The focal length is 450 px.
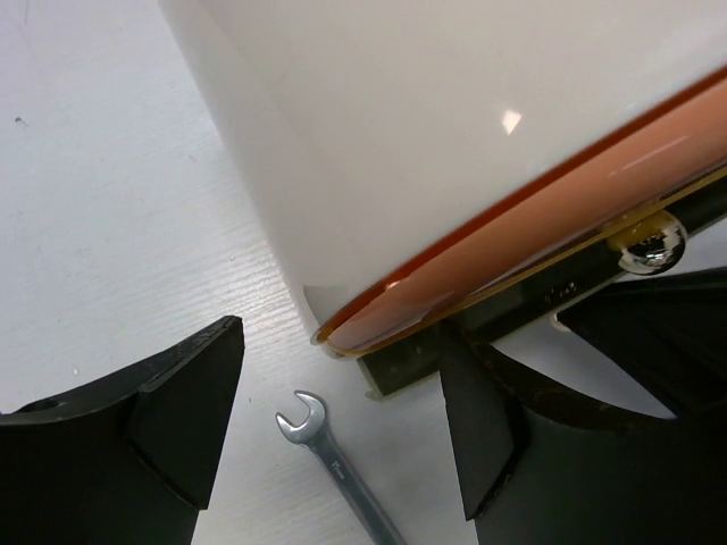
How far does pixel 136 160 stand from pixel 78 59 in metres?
0.088

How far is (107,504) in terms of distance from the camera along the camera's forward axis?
72mm

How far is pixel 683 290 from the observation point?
180 mm

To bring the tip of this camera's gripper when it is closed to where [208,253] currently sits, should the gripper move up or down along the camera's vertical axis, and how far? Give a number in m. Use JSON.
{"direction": "up", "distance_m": 0.032}

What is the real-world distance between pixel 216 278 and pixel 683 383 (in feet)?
0.828

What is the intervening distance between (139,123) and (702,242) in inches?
15.11

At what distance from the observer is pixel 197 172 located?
0.298m

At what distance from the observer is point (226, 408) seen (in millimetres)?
133

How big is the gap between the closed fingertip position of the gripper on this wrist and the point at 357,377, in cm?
13.6

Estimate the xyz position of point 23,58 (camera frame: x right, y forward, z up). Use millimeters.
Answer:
(-233, 310, 154)

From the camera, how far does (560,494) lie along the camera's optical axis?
0.063 meters

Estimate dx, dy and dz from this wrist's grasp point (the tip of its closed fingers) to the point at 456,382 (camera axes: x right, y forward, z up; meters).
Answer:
(0.033, -0.028, -0.012)

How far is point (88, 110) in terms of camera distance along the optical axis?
0.305 m

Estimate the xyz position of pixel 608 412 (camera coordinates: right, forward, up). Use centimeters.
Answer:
(4.1, 7.1, -2.2)

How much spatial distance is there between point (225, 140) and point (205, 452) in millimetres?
226

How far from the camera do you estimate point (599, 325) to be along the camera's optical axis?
0.206 meters

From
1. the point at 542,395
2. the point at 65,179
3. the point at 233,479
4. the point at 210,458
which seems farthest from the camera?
the point at 65,179

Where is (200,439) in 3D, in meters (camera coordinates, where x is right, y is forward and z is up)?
(-0.039, 0.111, -0.041)

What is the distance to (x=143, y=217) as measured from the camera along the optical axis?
29.4 cm

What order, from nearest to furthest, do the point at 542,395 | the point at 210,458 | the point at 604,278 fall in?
1. the point at 542,395
2. the point at 210,458
3. the point at 604,278

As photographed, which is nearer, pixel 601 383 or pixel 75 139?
pixel 601 383

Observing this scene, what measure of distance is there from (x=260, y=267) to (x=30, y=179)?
0.170 meters

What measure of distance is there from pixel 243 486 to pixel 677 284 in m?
0.252

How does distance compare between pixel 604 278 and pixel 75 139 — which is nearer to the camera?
pixel 604 278

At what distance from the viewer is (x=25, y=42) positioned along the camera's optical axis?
31.2 centimetres

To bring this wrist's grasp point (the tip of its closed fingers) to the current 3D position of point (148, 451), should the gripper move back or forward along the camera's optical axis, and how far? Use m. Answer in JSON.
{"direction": "back", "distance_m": 0.066}
